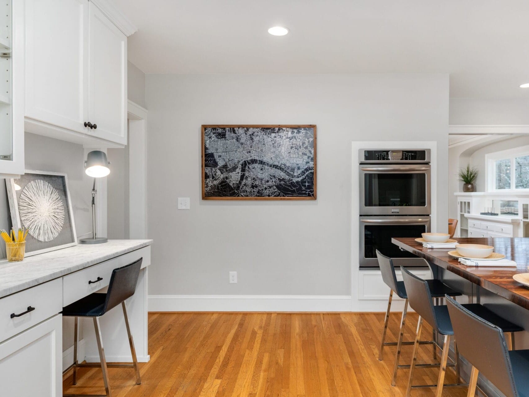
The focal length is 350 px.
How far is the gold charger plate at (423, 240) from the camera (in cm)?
241.0
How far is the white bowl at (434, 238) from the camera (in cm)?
232.6
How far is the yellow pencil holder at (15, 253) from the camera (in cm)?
179.5
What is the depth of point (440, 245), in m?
2.24
